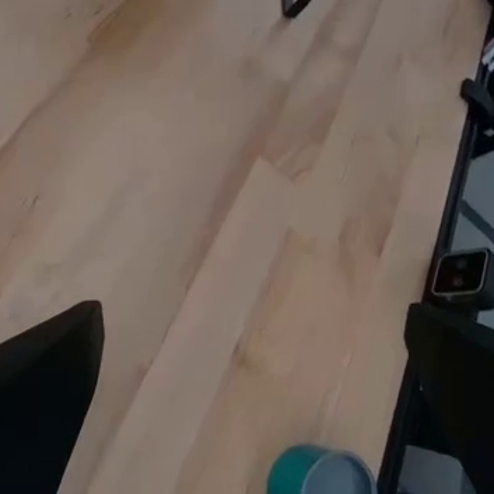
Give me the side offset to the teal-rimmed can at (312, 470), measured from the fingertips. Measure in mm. My estimate is 45mm right.
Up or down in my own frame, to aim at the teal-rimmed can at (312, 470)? That's a move down.
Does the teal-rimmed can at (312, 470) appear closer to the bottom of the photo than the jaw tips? Yes.
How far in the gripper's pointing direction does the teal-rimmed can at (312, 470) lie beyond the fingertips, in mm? Still 114mm.
